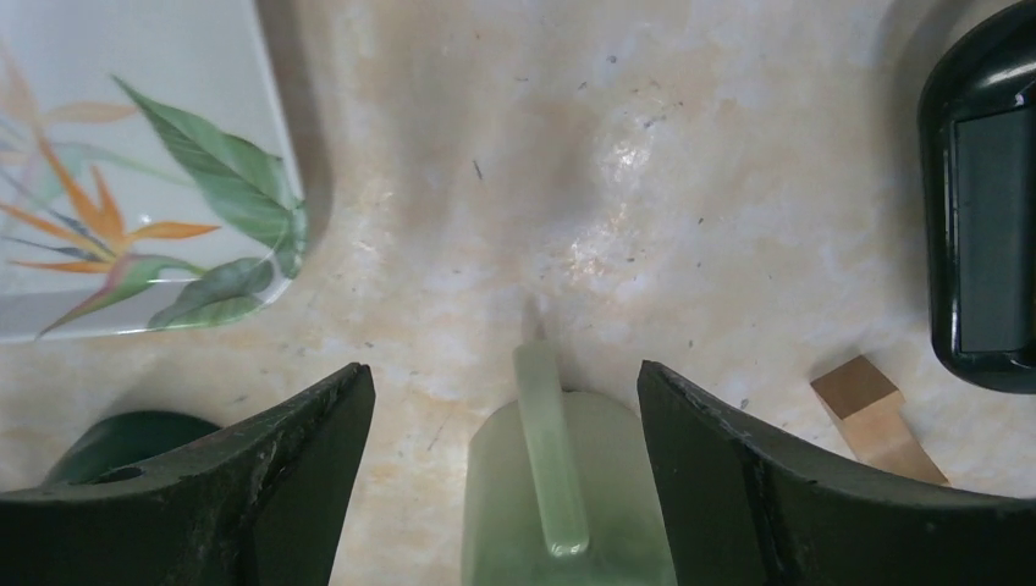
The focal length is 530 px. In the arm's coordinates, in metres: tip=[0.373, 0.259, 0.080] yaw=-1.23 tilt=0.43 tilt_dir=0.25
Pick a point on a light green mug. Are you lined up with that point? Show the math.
Light green mug: pixel (562, 513)
Going straight down, the gripper lands at: (500, 282)
Error right in the image ≈ 0.018 m
Error up in the image ≈ -0.049 m
Image right, in the arm's axes = (cos(yaw), sin(yaw)) = (cos(-1.23), sin(-1.23)) = (0.334, -0.942)
Image up, in the arm's axes = (-sin(yaw), cos(yaw)) = (0.942, 0.334)
Move = error right × image right + error up × image up = 0.018 × (0.334, -0.942) + (-0.049) × (0.942, 0.334) = (-0.040, -0.033) m
Goal = tip + move = (0.373, 0.259) + (-0.040, -0.033) = (0.333, 0.226) m
Distance to move = √((-0.040)² + (-0.033)²) = 0.052 m
Lined up (within 0.02 m)? 0.052 ≥ 0.02, so no
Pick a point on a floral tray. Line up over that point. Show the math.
Floral tray: pixel (153, 213)
Going straight down, the gripper lands at: (500, 282)
Error right in the image ≈ -0.120 m
Error up in the image ≈ 0.030 m
Image right, in the arm's axes = (cos(yaw), sin(yaw)) = (cos(-1.23), sin(-1.23)) = (0.334, -0.942)
Image up, in the arm's axes = (-sin(yaw), cos(yaw)) = (0.942, 0.334)
Move = error right × image right + error up × image up = -0.120 × (0.334, -0.942) + 0.030 × (0.942, 0.334) = (-0.012, 0.123) m
Goal = tip + move = (0.373, 0.259) + (-0.012, 0.123) = (0.361, 0.382) m
Distance to move = √((-0.012)² + 0.123²) = 0.124 m
Lined up before moving (within 0.02 m)? 0.124 ≥ 0.02, so no
